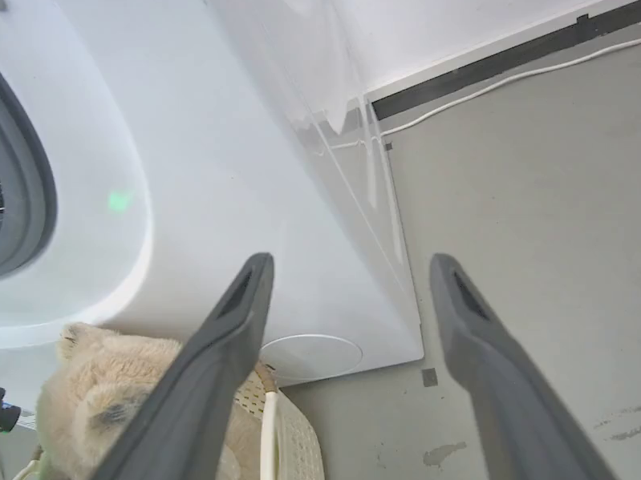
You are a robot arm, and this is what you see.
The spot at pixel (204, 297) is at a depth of 33.2 cm.
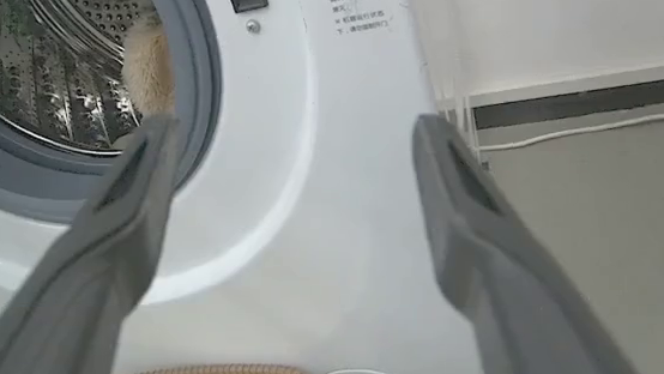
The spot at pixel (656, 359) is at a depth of 62.9 cm.
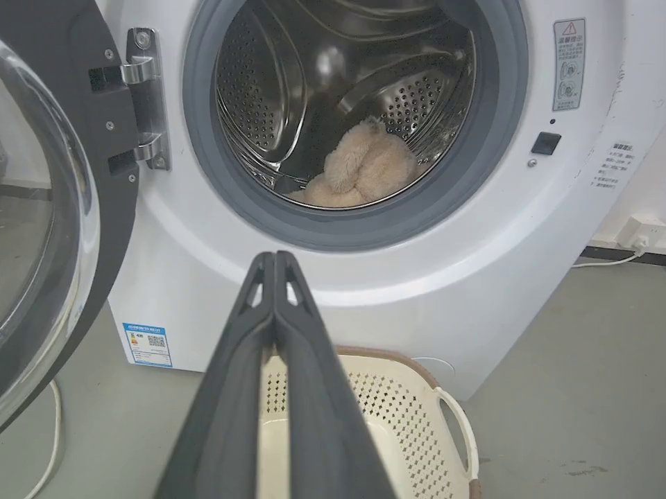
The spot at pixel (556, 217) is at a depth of 40.5 cm.
